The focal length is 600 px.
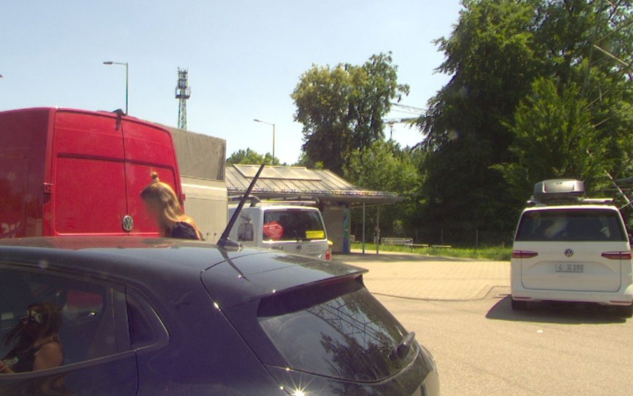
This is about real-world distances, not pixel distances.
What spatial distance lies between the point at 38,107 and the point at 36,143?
1.11 feet

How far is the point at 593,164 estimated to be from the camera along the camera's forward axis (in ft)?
108

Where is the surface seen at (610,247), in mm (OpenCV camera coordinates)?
(4661, 780, 10475)

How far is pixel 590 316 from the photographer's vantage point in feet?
36.2

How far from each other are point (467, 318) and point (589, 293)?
1.91m

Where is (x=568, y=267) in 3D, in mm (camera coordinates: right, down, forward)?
(4092, 1124, 10594)

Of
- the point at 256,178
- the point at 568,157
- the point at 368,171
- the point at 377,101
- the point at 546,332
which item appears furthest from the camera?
the point at 377,101

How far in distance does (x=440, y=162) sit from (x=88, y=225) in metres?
49.5

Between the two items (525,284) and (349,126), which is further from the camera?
(349,126)

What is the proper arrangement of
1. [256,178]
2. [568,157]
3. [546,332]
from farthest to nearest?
1. [568,157]
2. [256,178]
3. [546,332]

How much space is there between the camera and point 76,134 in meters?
4.94

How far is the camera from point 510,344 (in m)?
8.18

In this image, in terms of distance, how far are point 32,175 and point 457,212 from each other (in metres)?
54.0

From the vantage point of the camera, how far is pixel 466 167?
5510 cm

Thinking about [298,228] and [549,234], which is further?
[298,228]

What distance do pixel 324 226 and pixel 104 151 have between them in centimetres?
721

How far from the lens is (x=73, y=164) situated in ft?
16.0

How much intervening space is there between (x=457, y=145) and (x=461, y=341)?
152 feet

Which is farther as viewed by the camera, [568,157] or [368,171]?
[368,171]

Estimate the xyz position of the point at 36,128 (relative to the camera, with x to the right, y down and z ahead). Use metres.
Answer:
(-2.34, -0.57, 4.78)

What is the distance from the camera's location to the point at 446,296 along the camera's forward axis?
14208mm

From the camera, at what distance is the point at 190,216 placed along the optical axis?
3592mm

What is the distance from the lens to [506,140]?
54.9 metres
